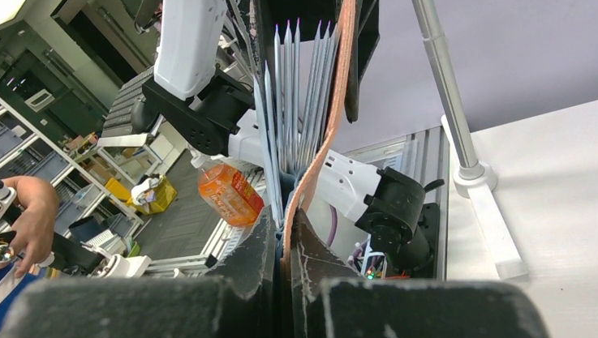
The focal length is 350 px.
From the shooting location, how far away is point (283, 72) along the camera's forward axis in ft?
0.402

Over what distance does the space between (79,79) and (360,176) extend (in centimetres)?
520.8

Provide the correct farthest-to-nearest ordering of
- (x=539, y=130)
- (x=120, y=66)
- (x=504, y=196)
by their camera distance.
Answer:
(x=120, y=66) > (x=539, y=130) > (x=504, y=196)

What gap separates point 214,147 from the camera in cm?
44.8

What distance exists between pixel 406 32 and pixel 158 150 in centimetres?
429.3

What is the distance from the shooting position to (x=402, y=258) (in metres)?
0.476

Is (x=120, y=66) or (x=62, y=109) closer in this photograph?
(x=62, y=109)

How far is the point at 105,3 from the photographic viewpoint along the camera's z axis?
447.4 centimetres

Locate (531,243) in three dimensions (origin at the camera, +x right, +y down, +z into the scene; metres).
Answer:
(0.290, 0.094, 0.444)

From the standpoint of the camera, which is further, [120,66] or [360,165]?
[120,66]

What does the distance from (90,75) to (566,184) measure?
17.567 ft

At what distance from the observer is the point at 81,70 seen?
4546 mm

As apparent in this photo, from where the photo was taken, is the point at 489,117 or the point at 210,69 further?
the point at 489,117

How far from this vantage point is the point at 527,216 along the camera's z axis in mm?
473

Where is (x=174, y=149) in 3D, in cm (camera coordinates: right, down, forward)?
(-165.9, -25.8, 459.5)

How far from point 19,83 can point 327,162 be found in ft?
16.949

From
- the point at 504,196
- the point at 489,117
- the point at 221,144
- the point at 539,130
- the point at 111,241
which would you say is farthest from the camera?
the point at 111,241

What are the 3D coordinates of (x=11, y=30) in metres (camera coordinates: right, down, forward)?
(-3.478, -1.680, 4.123)

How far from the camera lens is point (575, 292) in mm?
379

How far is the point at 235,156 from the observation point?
45.9 cm

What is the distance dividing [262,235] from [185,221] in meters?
3.147

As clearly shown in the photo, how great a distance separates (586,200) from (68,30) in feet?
17.855

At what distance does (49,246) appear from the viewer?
2.687 ft
